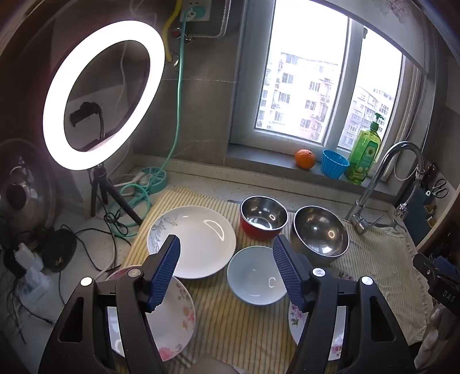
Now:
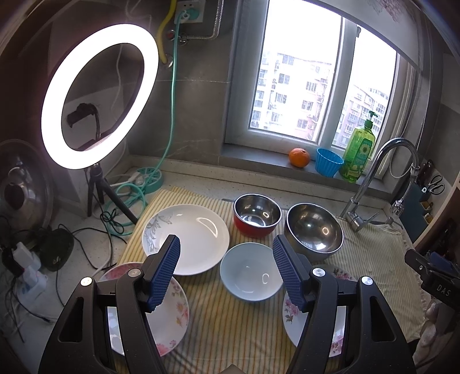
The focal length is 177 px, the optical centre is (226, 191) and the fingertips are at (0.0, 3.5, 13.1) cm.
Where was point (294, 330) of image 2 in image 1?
[298, 332]
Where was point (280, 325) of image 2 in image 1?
[285, 329]
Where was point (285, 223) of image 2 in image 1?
[292, 226]
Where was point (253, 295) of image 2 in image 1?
[259, 299]
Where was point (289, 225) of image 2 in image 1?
[295, 228]
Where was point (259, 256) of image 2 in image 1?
[265, 260]
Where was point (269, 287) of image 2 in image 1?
[276, 291]
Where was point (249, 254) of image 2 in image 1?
[256, 257]
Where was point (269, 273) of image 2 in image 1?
[275, 277]
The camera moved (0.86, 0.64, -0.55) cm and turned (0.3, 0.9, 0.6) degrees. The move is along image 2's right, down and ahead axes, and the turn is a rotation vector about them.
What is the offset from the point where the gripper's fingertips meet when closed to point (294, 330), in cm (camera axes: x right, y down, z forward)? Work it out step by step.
In image 1: (298, 332)
Lens distortion: too large to triangulate
Depth ~ 21.4 cm
Right of the camera ~ 11.5 cm
Down from the camera ~ 23.6 cm
From the fingertips = (right, down, depth) - fingertips = (11.5, 23.6, 21.4) - (0.0, 3.5, 13.1) = (11.5, 20.1, 8.3) cm
Between the fingers? no
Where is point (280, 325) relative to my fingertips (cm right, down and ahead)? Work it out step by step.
In image 1: (285, 329)
Lens distortion: too large to triangulate
Depth ~ 23.7 cm
Right of the camera ~ 9.5 cm
Down from the camera ~ 23.9 cm
From the fingertips = (right, down, depth) - fingertips = (9.5, 23.9, 23.7) - (0.0, 3.5, 13.1) = (9.5, 20.4, 10.6) cm
Between the fingers? no
